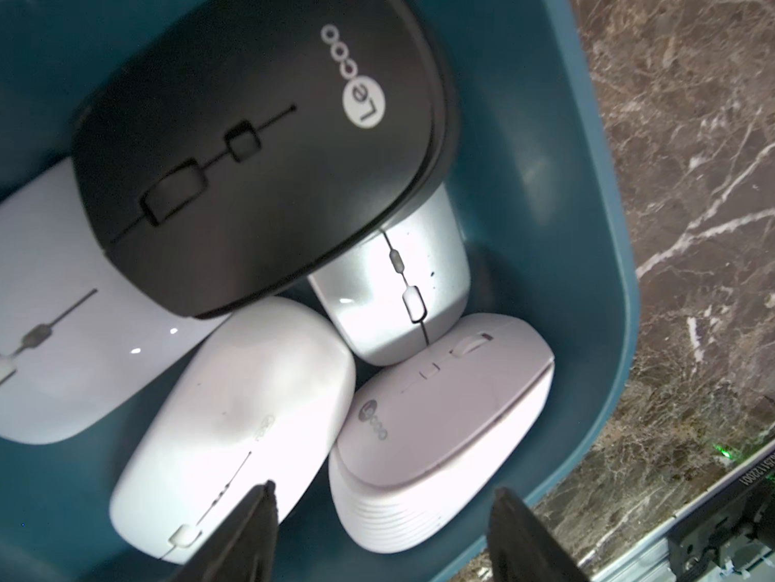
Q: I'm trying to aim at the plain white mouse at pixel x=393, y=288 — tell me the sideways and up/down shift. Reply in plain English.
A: Needs 0.4 cm right and 3.9 cm up to point at the plain white mouse at pixel x=393, y=288.
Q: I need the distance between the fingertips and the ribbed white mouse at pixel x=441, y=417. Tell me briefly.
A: roughly 3.3 cm
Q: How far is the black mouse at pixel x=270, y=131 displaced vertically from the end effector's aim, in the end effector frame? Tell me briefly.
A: Move 8.6 cm up.
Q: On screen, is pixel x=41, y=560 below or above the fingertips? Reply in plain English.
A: In the image, pixel x=41, y=560 is below the fingertips.
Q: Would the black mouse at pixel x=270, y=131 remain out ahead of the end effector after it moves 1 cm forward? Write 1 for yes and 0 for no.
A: 1
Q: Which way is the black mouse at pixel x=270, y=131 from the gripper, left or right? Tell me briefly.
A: Left, that's it.
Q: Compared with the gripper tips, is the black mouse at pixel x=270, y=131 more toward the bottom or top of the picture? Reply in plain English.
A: The black mouse at pixel x=270, y=131 is closer to the top edge than the gripper tips.
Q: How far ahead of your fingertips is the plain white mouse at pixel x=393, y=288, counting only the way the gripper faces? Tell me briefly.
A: 4.9 cm forward.
